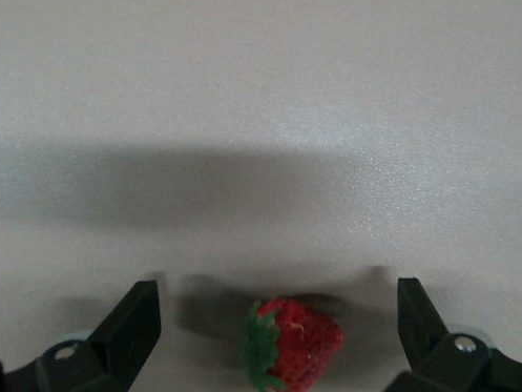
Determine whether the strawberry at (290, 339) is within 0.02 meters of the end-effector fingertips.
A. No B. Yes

A. No

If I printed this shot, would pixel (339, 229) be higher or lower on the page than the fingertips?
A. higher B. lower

A. higher

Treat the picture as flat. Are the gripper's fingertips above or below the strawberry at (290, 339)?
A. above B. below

A. above

